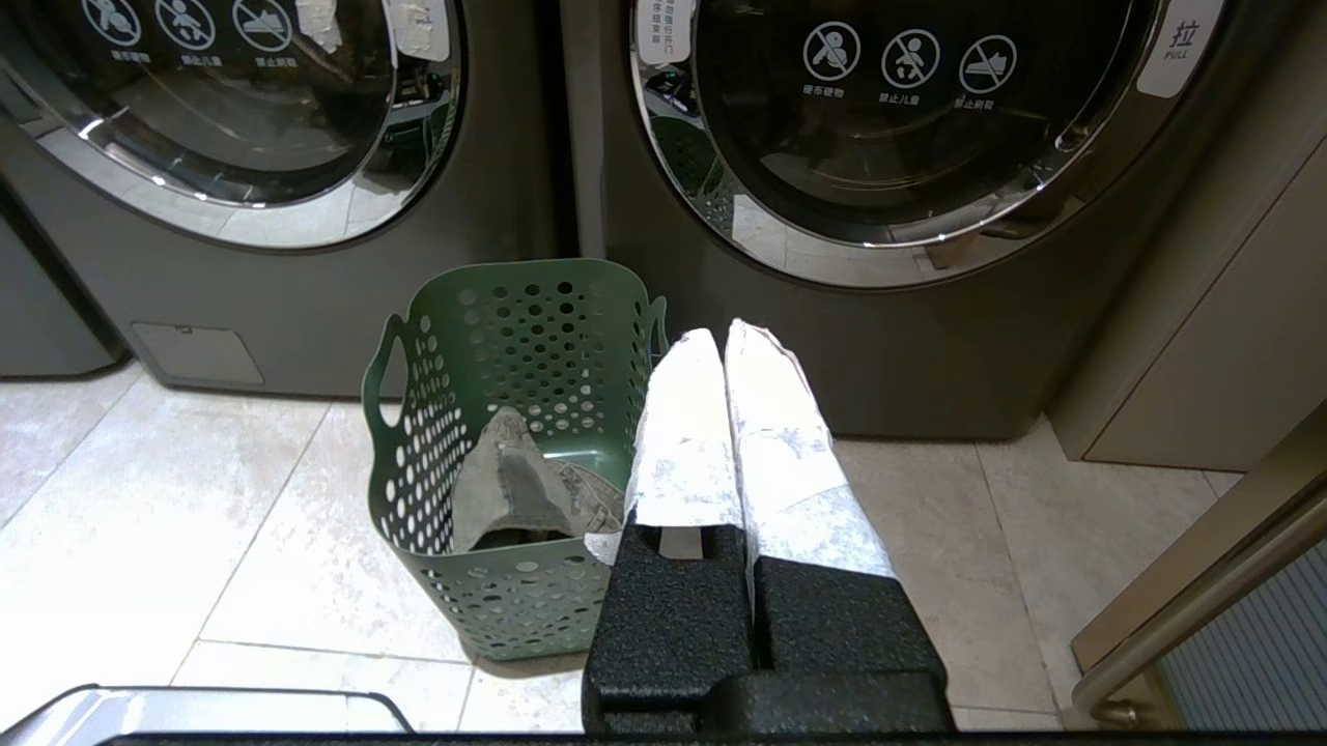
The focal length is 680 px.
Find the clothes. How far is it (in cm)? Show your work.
Position in the image: (517, 487)
Edge pixels: (455, 480), (610, 483)
Size in the image = √((610 - 455)² + (483 - 480)²) = 155 px
Physical size ≈ 18.4 cm
Depth = focal length × physical size / size in the image = 680 × 18.4 / 155 = 80.7 cm
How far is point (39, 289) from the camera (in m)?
0.946
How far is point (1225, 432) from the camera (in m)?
0.925
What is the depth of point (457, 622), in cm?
65.6
